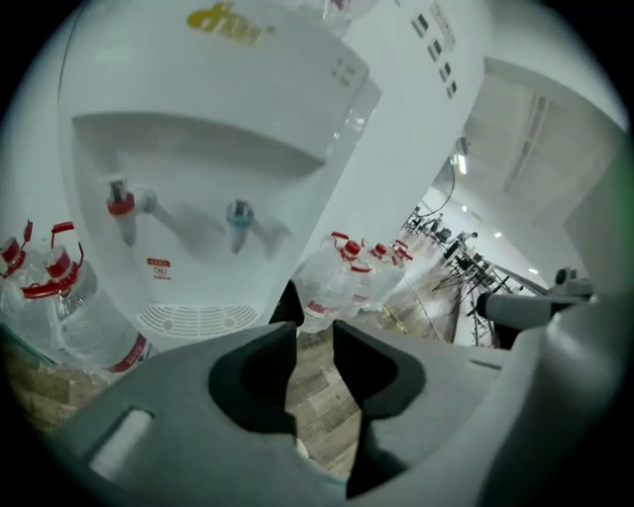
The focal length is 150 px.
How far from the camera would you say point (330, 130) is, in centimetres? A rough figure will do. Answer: 11
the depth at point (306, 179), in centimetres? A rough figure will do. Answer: 15
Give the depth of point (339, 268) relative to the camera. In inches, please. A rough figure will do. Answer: 22
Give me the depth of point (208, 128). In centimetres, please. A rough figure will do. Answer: 8
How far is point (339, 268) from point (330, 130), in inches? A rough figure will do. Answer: 19
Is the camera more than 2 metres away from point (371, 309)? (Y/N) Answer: N
